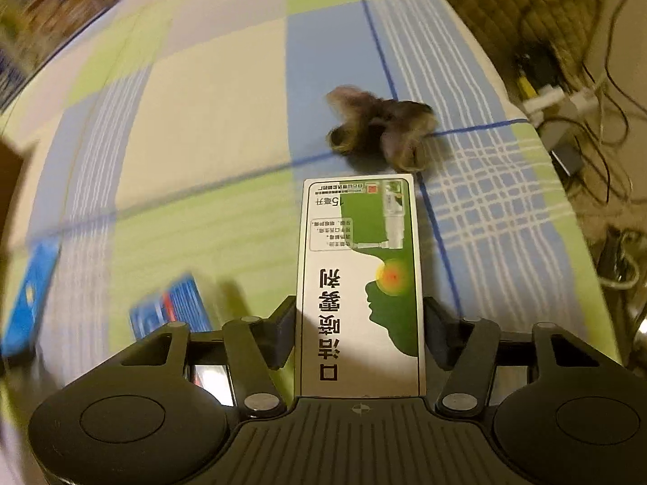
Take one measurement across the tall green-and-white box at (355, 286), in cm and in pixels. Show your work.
Actual size ≈ 4.7 cm
Edges: (297, 286), (421, 286)
Size in pixels = 421 − 297 = 124 px
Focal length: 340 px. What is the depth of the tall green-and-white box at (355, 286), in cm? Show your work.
Distance from the camera = focal length × actual size / size in pixels = 340 × 4.7 / 124 = 12.9 cm
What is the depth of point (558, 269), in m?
0.168
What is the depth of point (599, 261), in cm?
35.2
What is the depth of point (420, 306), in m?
0.121
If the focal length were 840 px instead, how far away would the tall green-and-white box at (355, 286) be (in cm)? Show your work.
Distance from the camera = focal length × actual size / size in pixels = 840 × 4.7 / 124 = 31.8 cm
